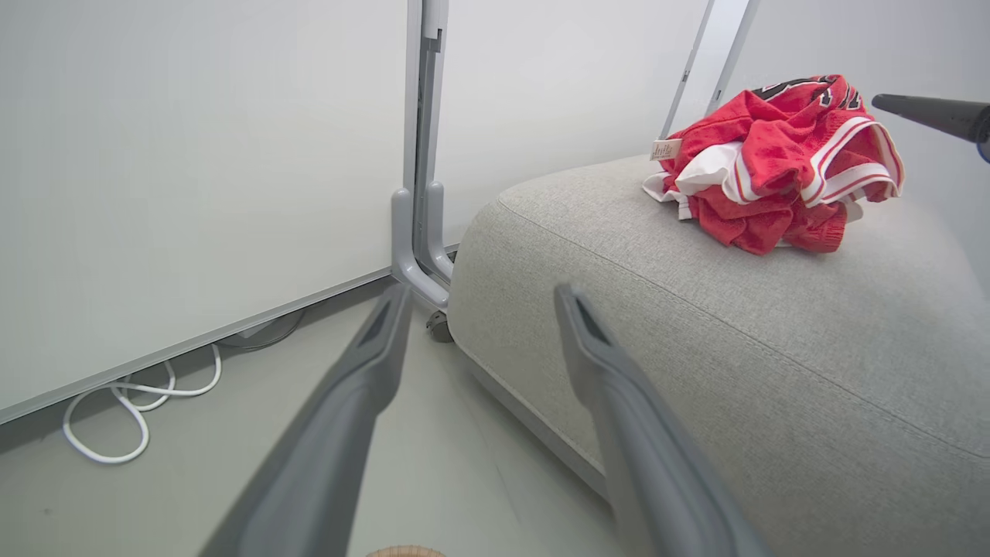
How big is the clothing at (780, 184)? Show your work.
Real span ≈ 17.6 cm
Opposite edges: (728, 102), (823, 252)
Span in the image = sqrt((823 - 728)^2 + (252 - 102)^2) = 178 px
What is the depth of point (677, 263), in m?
0.351
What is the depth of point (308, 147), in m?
0.534
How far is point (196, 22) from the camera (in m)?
0.383
